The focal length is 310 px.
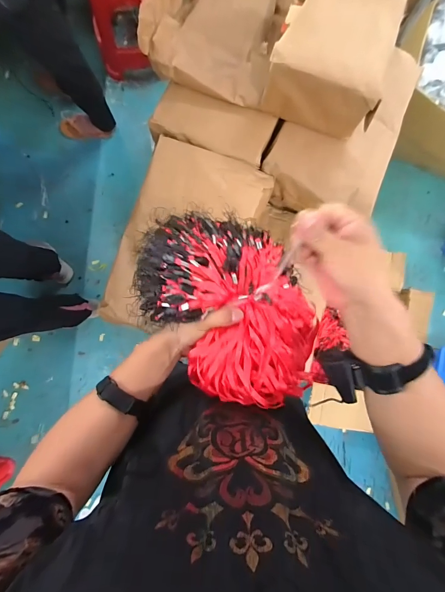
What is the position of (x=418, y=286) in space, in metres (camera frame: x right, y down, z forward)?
(1.065, -0.054, 1.673)

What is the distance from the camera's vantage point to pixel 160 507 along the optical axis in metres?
0.259

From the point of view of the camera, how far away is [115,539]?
23.2 centimetres

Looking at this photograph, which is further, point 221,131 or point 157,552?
point 221,131

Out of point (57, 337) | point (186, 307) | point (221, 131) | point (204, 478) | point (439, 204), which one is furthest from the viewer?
point (439, 204)

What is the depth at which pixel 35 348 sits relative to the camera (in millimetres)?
1423

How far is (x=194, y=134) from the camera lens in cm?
93.2

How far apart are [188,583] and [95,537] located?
3.14 inches

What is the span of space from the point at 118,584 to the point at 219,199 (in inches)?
34.95

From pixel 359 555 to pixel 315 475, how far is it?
0.089 metres

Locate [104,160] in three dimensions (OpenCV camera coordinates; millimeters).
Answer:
(-598, -687, 1554)

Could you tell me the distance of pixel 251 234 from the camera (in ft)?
1.475

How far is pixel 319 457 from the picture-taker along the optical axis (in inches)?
14.41

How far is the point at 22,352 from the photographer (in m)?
1.425

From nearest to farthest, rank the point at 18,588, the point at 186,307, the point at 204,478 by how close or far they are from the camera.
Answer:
the point at 18,588
the point at 204,478
the point at 186,307

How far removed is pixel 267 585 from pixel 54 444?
0.290 metres

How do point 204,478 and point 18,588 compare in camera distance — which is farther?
point 204,478

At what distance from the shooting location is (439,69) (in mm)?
1214

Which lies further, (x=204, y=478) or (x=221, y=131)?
(x=221, y=131)

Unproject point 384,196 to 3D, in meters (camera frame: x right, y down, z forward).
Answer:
(0.938, -0.577, 1.766)

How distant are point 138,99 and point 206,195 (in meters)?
1.082

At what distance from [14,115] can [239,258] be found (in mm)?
1804

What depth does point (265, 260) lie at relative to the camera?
0.417m
